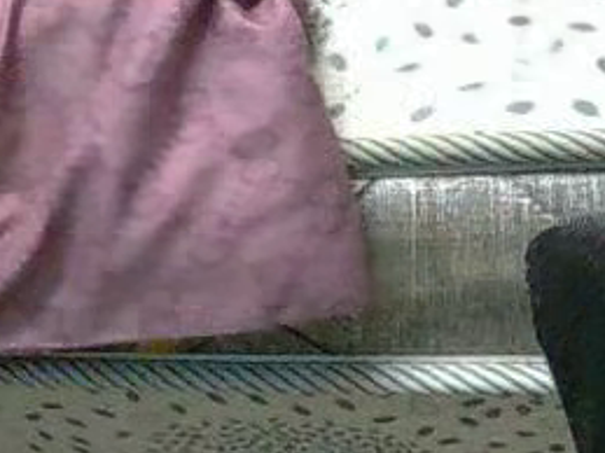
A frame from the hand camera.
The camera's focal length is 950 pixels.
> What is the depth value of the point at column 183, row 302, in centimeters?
26.9 cm
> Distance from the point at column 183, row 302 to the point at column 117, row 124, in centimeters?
5.4 cm
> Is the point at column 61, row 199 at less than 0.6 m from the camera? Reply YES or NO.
YES
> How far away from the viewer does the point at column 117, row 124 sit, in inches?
10.5 in
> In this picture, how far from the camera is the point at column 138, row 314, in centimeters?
27.0 cm
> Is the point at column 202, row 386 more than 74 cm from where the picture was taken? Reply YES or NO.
NO
